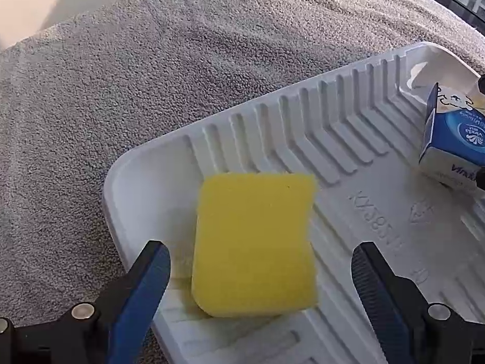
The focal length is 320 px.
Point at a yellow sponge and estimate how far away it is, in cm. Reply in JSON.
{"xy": [254, 243], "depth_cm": 13.2}
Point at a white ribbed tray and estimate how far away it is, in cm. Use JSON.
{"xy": [365, 352], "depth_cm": 12.7}
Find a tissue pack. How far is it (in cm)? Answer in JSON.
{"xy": [461, 140], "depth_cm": 17.0}
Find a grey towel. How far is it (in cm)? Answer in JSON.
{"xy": [55, 120], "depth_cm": 20.7}
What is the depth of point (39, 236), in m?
0.155
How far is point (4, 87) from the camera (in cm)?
23.1
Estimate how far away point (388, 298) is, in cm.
7.9
